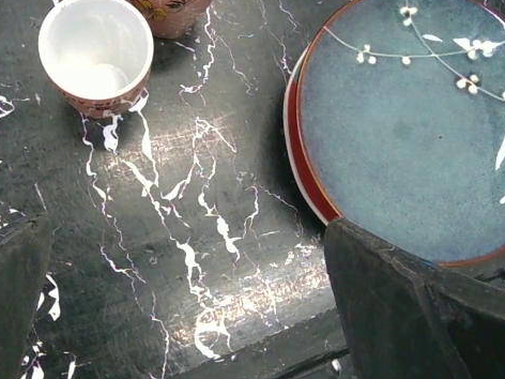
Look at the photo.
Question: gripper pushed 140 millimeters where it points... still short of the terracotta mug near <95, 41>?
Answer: yep

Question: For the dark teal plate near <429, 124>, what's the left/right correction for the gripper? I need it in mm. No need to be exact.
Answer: Estimate: 186 millimeters right.

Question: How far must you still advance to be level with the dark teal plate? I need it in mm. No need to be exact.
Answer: 173 millimeters from the fingertips.

